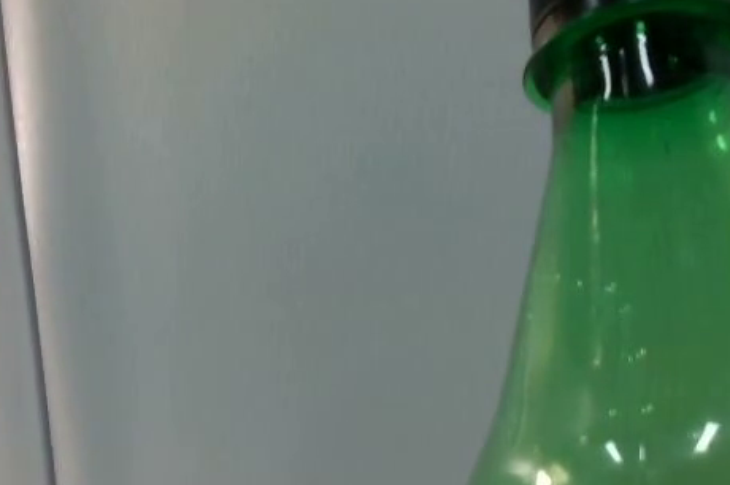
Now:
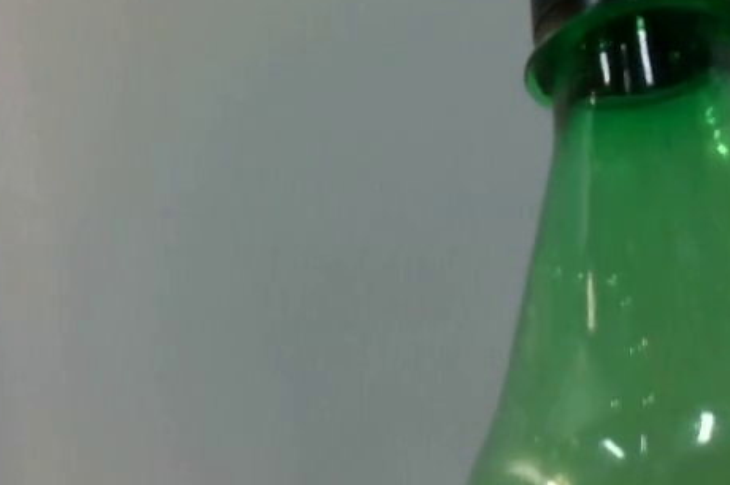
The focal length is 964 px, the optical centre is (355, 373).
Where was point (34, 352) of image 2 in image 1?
[157, 315]
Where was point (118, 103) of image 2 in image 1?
[252, 79]
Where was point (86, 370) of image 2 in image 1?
[205, 336]
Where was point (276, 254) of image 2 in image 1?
[394, 240]
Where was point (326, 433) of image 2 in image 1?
[429, 421]
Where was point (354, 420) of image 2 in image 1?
[458, 412]
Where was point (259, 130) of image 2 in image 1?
[387, 115]
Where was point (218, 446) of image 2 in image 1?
[323, 422]
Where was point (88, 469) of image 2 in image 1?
[200, 431]
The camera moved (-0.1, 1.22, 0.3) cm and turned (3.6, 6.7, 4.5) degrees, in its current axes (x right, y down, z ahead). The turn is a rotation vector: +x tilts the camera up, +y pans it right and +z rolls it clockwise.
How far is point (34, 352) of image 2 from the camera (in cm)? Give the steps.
In image 1: (157, 315)
Lens distortion: small
With the camera's turn undone = (157, 315) rotated by (-3.6, -6.7, -4.5) degrees = (35, 395)
Shift in y = 395 - 352 = 43 px
Pixels from centre = 395 - 373 = 22 px
Depth = (focal length · move down - pixels from centre · move ahead) / shift = (964 · 1.22 - 22 · 0.3) / 43 = (1176.08 - 6.6) / 43 = 1169.48 / 43 = 27.2 cm
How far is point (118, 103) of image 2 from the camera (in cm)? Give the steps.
In image 1: (252, 79)
Lens distortion: small
With the camera's turn undone = (252, 79) rotated by (-3.6, -6.7, -4.5) degrees = (118, 152)
Shift in y = 152 - 103 = 49 px
Pixels from centre = 152 - 373 = -221 px
Depth = (focal length · move down - pixels from centre · move ahead) / shift = (964 · 1.22 - (-221) · 0.3) / 49 = (1176.08 - (-66.3)) / 49 = 1242.38 / 49 = 25.4 cm
